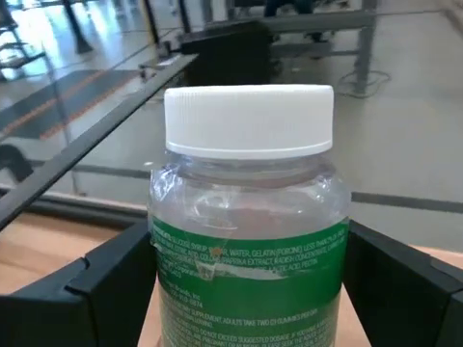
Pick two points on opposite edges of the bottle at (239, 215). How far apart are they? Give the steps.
Physical size: about 5.4 cm
Endpoints: (149, 215), (347, 215)
Size in the image = 347 - 149 = 198 px
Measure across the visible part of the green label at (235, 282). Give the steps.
Physical size: about 5.0 cm
Endpoints: (160, 282), (340, 284)
Size in the image = sqrt((340 - 160)^2 + (284 - 282)^2) = 180 px
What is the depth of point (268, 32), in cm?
189.0
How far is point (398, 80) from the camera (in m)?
2.417
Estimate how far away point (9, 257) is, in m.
0.324
